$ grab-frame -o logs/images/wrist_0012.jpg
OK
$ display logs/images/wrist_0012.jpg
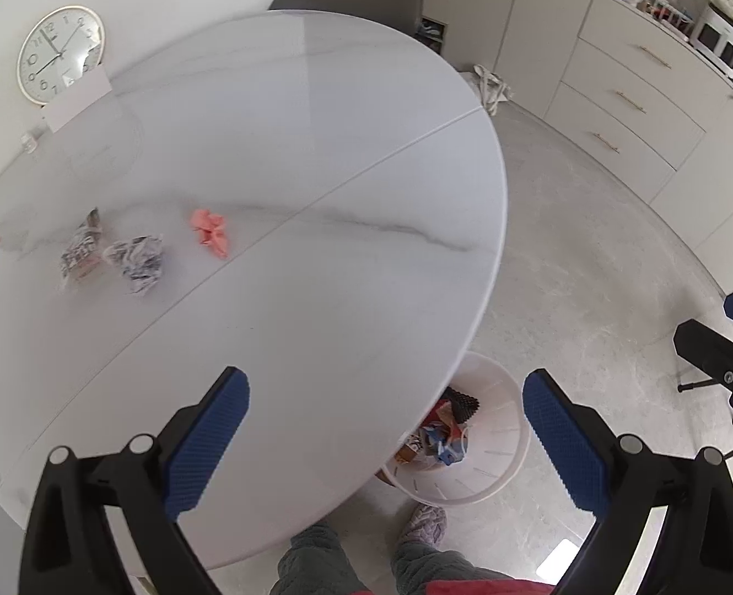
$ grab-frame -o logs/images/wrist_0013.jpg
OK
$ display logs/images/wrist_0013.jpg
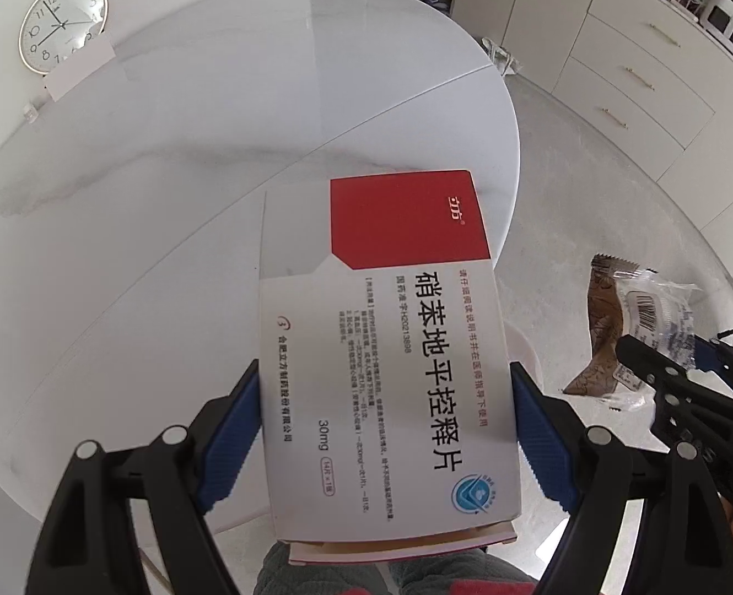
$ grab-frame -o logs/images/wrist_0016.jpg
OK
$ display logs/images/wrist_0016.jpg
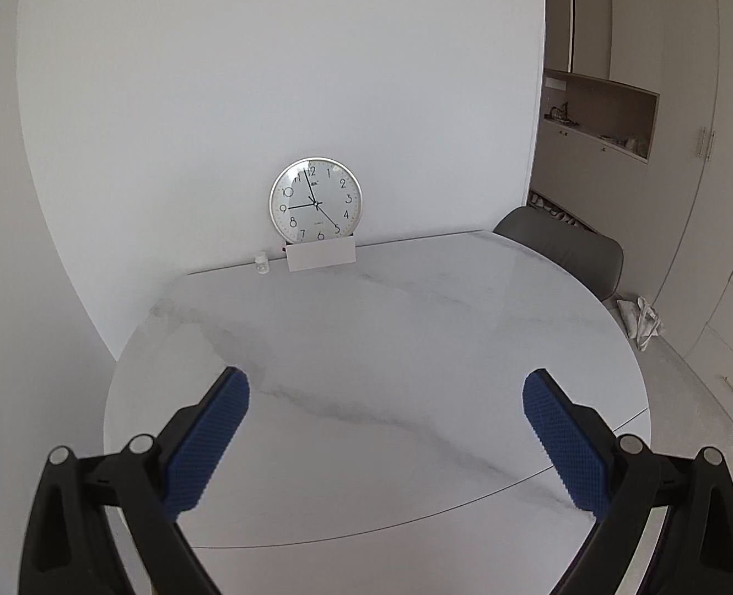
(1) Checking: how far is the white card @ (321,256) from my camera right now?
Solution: 92.9 cm.
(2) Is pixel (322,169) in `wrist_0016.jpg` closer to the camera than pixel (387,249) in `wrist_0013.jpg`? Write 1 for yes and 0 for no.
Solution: 0
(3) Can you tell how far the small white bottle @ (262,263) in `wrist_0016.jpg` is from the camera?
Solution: 92.1 cm.
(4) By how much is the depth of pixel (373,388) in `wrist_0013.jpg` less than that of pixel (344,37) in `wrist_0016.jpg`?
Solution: 56.4 cm.
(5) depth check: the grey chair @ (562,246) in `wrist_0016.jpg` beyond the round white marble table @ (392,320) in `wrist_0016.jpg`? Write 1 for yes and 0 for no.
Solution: 1
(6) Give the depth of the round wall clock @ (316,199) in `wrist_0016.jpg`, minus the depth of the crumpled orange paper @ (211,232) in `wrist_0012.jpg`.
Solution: 55.5 cm.
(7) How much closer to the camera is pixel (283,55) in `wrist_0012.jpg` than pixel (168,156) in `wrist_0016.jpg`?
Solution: 19.7 cm.
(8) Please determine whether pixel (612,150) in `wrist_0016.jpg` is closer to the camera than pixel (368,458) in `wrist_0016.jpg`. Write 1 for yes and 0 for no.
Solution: 0
